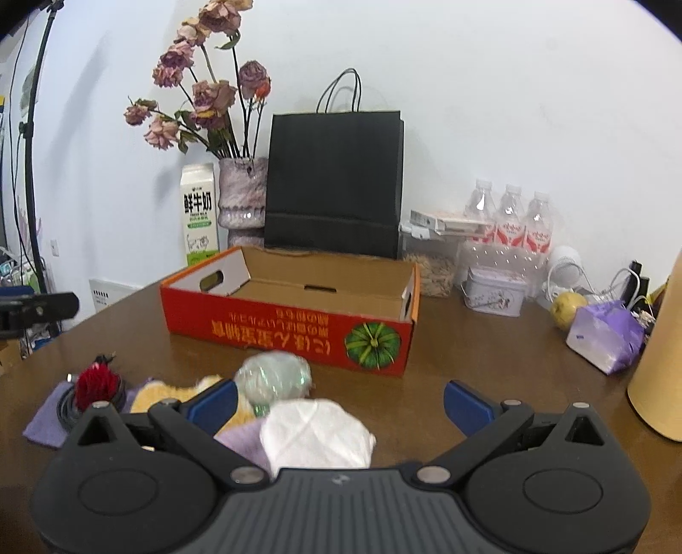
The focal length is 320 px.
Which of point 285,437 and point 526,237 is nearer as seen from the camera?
point 285,437

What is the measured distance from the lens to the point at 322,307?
497mm

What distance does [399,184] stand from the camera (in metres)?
0.509

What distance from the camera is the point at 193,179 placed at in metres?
0.552

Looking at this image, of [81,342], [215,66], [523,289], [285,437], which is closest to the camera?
[285,437]

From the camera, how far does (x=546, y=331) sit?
17.69 inches

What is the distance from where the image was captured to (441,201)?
592 millimetres

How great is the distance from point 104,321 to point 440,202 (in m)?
0.660

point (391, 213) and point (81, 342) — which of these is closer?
point (81, 342)

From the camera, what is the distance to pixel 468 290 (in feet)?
1.722

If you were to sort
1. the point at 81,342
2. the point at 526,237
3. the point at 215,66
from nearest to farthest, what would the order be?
the point at 81,342, the point at 526,237, the point at 215,66

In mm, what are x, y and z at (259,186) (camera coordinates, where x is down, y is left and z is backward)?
(-238, 164, -576)

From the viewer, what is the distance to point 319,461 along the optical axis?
0.604ft

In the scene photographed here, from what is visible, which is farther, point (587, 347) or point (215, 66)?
point (215, 66)

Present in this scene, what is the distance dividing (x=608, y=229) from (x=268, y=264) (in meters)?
0.718

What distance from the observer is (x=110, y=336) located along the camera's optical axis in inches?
14.88

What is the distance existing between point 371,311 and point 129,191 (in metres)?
0.877

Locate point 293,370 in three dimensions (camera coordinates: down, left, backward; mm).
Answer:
(54, 41, -262)

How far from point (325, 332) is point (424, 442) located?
0.492 feet

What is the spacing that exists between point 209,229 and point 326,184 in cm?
25.8

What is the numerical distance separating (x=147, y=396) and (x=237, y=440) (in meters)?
0.081

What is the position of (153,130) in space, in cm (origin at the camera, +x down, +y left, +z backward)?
(-33.0, 35.4, -44.5)

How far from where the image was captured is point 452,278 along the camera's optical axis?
54.2 centimetres
